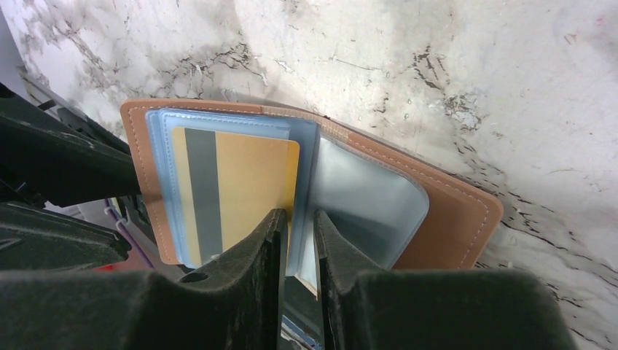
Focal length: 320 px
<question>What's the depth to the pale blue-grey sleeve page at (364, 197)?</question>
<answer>126 mm</answer>
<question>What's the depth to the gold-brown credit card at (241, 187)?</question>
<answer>144 mm</answer>
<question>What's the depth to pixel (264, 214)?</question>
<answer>151 mm</answer>
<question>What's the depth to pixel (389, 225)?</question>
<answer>122 mm</answer>
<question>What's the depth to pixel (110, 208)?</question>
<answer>448 mm</answer>
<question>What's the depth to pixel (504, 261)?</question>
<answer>105 mm</answer>
